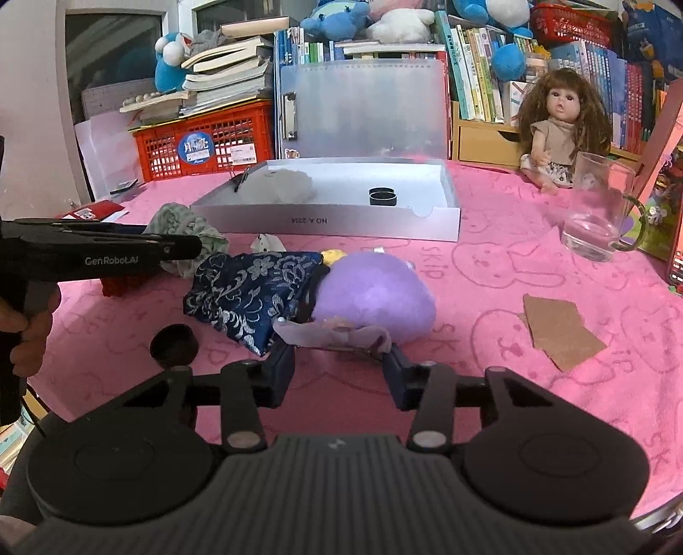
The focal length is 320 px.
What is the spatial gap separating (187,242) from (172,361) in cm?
8.0

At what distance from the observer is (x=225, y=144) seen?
617 mm

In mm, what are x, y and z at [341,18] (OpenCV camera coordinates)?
(7, -524, 502)

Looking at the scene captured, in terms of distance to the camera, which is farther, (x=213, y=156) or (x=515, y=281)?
(x=213, y=156)

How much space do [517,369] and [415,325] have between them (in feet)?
0.23

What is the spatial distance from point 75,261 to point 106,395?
9.8cm

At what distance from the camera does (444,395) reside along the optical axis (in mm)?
74

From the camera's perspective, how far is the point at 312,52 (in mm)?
522

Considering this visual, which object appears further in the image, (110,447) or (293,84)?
(293,84)

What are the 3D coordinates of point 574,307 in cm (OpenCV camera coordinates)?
(18.3, 2.7, 19.6)

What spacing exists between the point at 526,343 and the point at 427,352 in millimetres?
68

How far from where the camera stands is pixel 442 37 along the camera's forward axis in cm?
48.5

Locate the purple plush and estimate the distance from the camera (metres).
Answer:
(371, 294), 0.171 metres

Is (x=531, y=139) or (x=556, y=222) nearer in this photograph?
(x=556, y=222)

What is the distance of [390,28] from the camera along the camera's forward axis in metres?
0.50

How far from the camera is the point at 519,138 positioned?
0.51 meters

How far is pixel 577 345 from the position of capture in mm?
163

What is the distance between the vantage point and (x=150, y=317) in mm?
222

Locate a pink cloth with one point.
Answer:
(490, 264)
